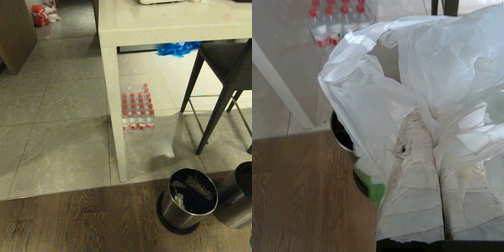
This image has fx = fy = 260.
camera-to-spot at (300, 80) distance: 0.910 metres
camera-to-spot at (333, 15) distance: 1.024 metres
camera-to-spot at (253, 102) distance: 1.098 metres
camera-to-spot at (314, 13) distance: 1.031 metres
